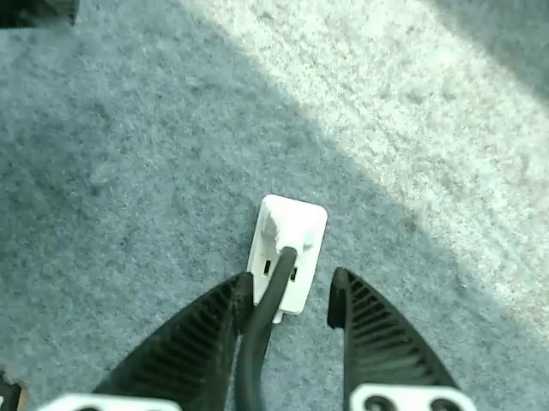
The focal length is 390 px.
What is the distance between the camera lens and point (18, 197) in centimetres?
18.6

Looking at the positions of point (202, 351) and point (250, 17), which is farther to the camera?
point (250, 17)

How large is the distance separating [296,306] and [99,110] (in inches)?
5.20

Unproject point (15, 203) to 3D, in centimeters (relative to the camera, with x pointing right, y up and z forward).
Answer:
(-13.0, 0.1, 18.6)

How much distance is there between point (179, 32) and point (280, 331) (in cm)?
15.2

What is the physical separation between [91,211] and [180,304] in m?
0.062

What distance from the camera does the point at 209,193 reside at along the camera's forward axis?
18.7cm

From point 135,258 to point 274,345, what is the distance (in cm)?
7.9

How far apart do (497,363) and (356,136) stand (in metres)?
0.130

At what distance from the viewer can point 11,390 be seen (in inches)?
7.17

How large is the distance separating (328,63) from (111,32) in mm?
106

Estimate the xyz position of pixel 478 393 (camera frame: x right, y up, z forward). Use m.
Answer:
(0.093, -0.091, 0.188)

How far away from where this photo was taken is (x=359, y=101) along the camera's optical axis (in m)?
0.187

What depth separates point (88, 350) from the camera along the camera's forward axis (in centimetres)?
18.7

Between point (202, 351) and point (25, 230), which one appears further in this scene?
point (25, 230)

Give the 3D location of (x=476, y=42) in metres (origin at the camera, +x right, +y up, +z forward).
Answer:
(0.092, 0.079, 0.188)

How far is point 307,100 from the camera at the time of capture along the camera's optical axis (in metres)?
0.187

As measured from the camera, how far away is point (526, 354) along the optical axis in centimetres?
18.8

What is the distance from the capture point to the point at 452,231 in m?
0.188

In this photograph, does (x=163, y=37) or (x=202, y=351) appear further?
(x=163, y=37)

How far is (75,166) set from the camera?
186mm
